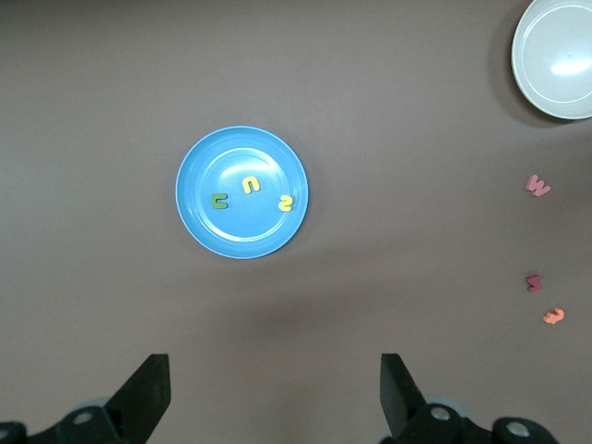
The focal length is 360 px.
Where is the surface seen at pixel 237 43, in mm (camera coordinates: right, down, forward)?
(-92, -271, 530)

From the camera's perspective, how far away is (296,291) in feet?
1.889

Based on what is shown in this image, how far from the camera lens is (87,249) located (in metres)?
0.561

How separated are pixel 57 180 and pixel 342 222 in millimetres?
446

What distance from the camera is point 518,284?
0.583 meters

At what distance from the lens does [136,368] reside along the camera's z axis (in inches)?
23.06

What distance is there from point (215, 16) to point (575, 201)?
62.9cm

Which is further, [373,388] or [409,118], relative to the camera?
[373,388]

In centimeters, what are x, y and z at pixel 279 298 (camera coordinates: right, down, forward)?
(-3.1, 11.6, 57.6)

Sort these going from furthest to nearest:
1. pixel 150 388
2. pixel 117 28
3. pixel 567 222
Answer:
pixel 567 222, pixel 117 28, pixel 150 388

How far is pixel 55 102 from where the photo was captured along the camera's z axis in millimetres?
535

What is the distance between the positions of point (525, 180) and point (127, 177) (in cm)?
62.4

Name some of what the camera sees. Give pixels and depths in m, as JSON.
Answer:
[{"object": "blue plate", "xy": [213, 230], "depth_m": 0.553}]

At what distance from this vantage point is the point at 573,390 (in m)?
0.607

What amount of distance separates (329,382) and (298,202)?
0.305m

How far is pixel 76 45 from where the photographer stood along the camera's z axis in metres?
0.526

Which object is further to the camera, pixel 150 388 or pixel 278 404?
pixel 278 404

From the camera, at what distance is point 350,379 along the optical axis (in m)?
0.595
